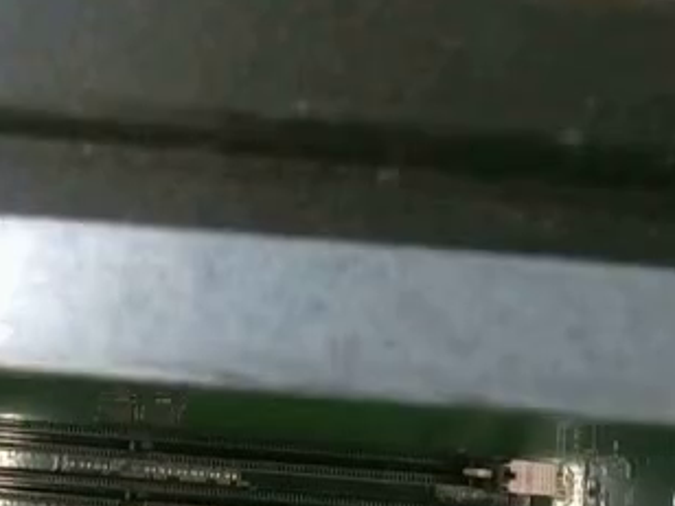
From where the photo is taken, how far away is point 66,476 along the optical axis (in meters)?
0.173

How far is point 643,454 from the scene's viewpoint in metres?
0.188

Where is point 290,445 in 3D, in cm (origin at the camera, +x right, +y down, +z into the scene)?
(-1.0, 3.9, 17.3)

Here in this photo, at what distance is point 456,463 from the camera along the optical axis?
17.8 centimetres

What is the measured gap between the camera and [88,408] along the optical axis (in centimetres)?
17.5

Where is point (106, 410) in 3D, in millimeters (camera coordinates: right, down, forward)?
(-48, 33, 176)

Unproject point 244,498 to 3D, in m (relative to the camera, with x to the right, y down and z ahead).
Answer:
(-0.019, 0.051, 0.176)

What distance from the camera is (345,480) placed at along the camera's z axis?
0.586 ft

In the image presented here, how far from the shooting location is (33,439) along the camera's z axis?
17.3 centimetres

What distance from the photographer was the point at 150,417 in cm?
17.8

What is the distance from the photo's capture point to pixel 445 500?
179 mm

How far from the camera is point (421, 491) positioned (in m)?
0.179
